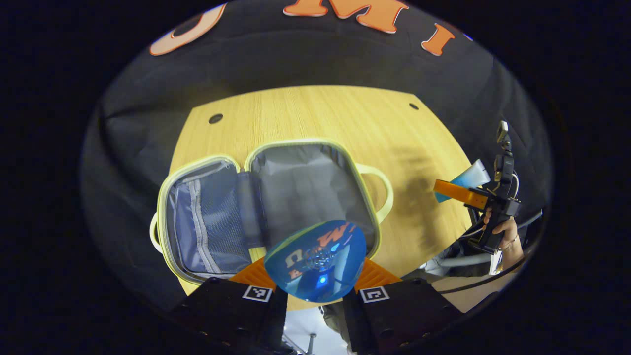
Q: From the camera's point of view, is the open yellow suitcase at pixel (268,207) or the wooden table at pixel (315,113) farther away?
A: The wooden table is the farther one.
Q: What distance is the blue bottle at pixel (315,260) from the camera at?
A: Looks like 0.084 metres.
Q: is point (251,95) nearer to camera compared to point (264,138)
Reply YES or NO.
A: NO
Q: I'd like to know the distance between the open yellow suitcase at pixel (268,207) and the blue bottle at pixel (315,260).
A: Just about 0.249 metres.
